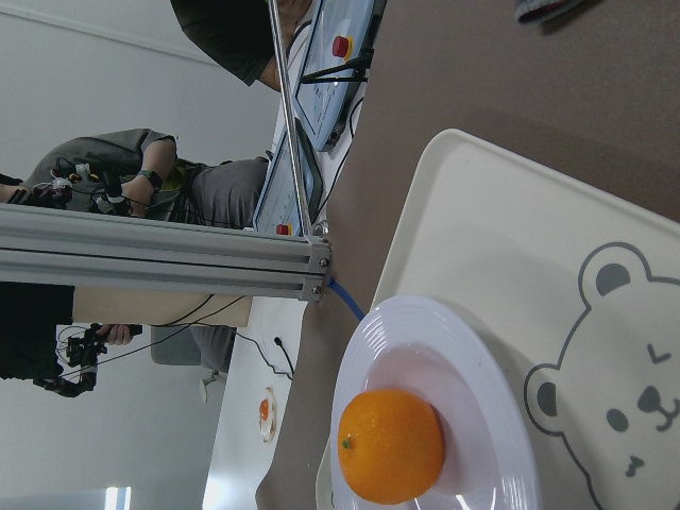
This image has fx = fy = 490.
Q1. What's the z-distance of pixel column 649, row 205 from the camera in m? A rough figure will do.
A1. 0.21 m

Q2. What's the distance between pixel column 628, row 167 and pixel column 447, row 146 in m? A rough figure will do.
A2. 0.14 m

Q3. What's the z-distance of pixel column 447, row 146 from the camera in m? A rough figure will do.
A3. 0.34 m

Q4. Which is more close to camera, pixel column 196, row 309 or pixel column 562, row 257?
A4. Pixel column 562, row 257

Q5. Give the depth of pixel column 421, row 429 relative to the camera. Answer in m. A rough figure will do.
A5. 0.30 m

